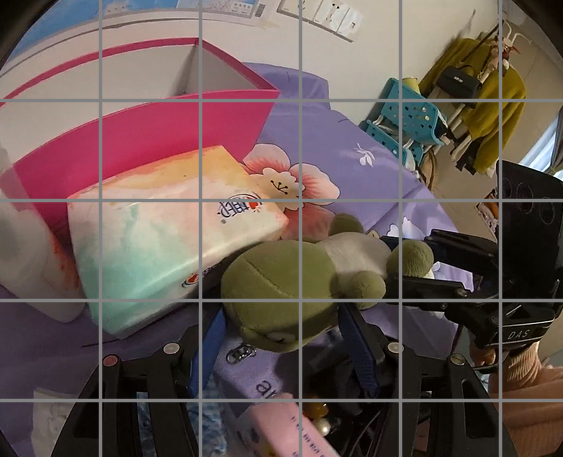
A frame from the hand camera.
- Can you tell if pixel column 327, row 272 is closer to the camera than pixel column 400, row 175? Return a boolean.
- true
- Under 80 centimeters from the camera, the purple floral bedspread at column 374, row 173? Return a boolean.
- true
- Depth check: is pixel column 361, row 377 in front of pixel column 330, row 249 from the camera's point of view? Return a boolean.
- true
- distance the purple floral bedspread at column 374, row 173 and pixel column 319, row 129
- 12.0 centimeters
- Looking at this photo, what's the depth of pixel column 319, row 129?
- 36.1 centimeters
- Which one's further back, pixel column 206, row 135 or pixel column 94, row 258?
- pixel column 206, row 135
